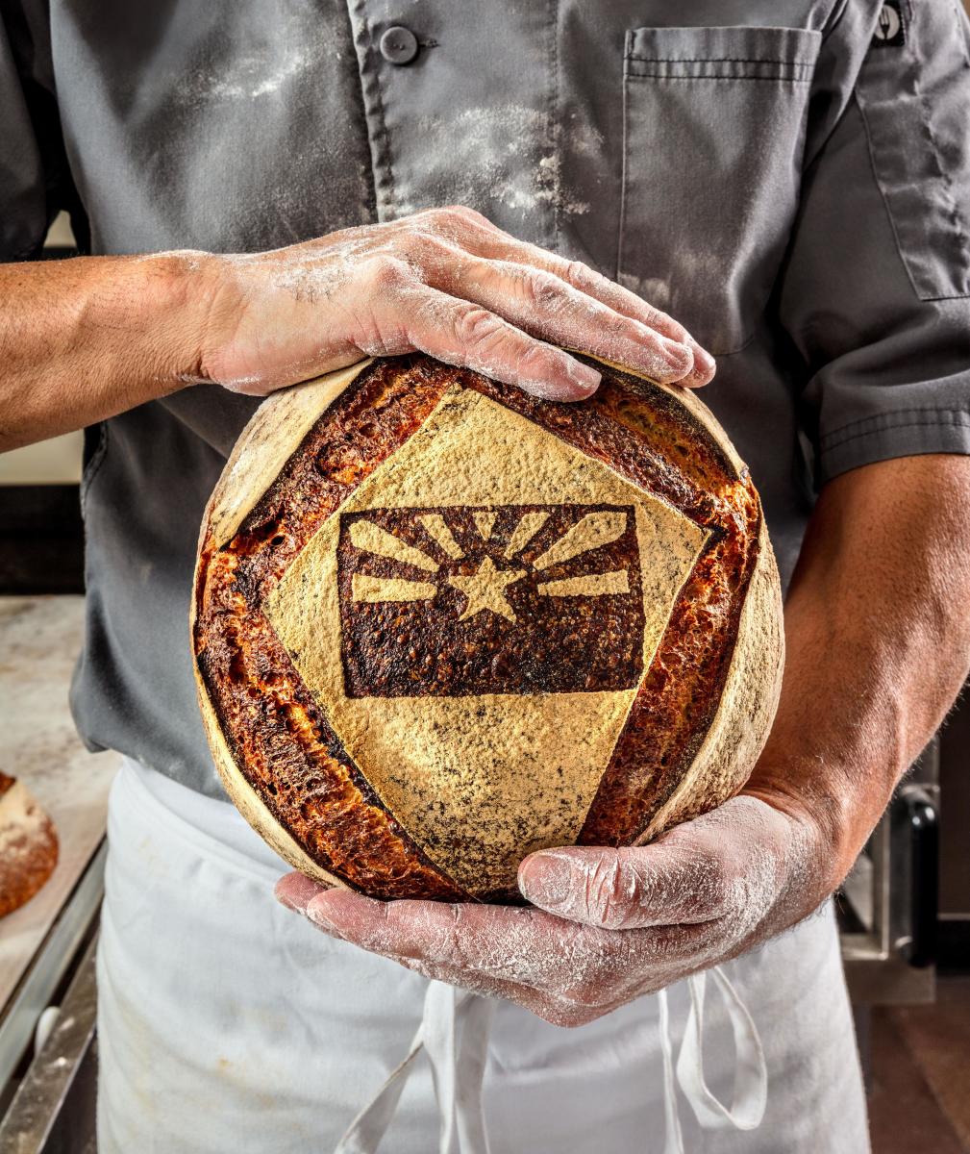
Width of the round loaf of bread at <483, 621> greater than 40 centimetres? No
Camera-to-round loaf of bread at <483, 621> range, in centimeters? Roughly 63.9 centimetres.
